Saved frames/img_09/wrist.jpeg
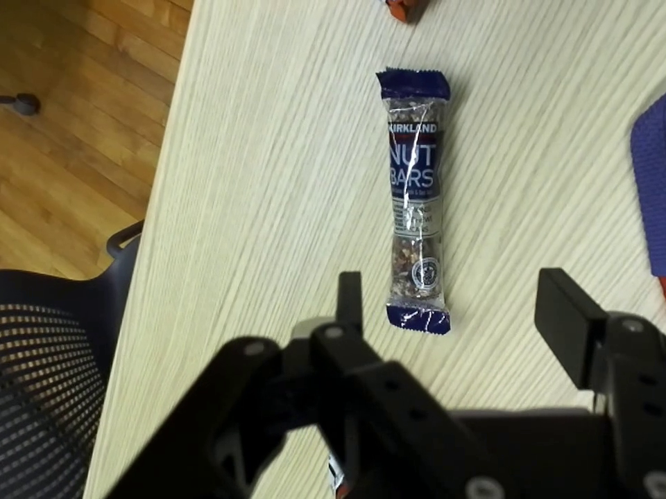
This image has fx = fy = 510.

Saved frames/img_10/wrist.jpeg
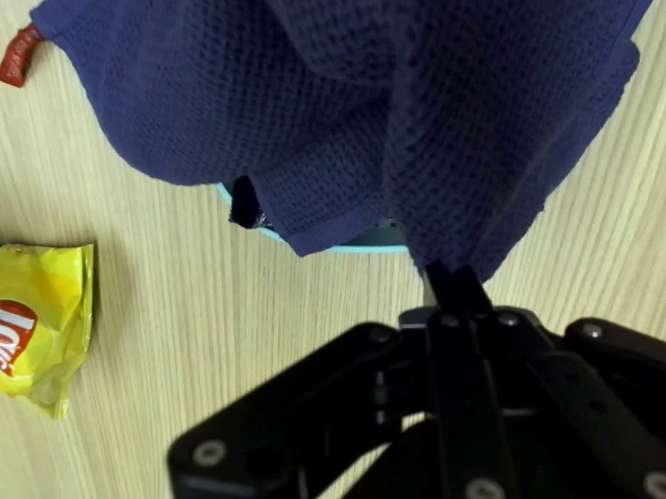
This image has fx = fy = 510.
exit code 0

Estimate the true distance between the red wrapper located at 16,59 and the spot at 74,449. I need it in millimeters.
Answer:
307
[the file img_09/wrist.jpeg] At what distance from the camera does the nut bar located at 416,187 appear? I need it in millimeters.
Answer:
299
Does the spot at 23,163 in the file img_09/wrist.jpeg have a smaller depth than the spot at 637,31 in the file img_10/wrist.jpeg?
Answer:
No
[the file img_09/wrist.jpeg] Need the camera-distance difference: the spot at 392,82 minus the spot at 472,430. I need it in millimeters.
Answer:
206
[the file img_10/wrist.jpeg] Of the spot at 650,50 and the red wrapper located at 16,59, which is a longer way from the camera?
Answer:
red wrapper located at 16,59
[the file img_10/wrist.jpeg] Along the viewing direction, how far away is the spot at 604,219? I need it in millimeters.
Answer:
283
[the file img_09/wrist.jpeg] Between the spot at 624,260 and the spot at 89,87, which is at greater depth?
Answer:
spot at 89,87
